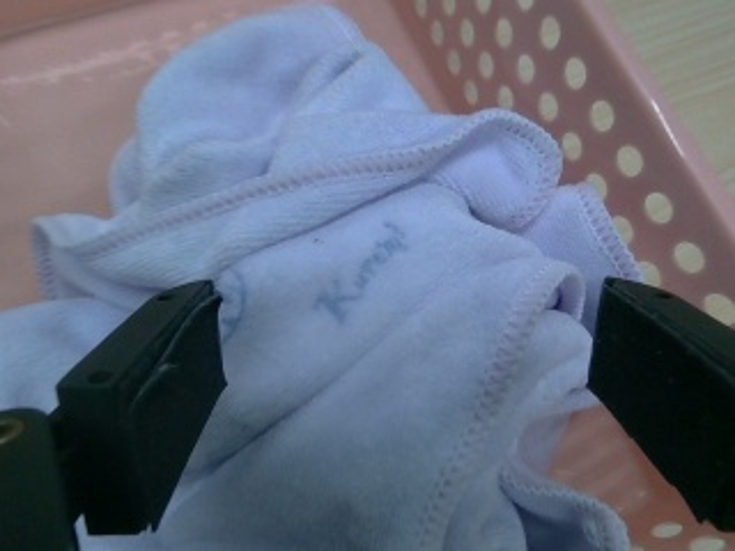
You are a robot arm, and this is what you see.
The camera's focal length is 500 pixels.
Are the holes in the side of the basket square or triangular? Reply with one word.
Round
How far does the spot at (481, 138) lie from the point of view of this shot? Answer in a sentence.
From the lens, the spot at (481, 138) is about 5.2 inches away.
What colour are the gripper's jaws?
Black or very dark
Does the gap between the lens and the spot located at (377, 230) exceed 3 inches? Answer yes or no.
yes
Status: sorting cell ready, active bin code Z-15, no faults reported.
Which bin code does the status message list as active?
The active bin code is Z-15.
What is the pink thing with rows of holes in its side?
It is a plastic basket.
